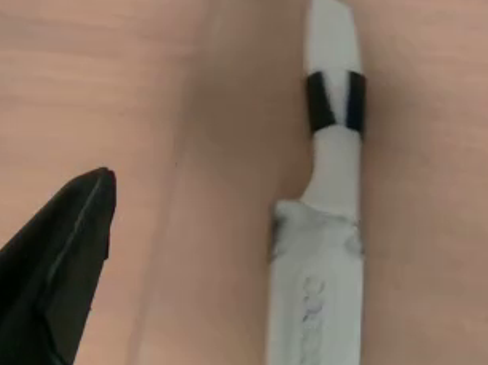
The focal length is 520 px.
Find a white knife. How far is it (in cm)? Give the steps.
Position in the image: (318, 338)
Opposite edges: (274, 231), (358, 234)
Span in pixels = sqrt((358 - 274)**2 + (234 - 231)**2) = 84 px
True span ~ 4.0 cm
Distance from the camera = focal length * true span / span in pixels = 520 * 4.0 / 84 = 24.8 cm
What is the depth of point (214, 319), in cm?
24.3
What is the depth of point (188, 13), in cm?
29.5
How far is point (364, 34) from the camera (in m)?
0.286
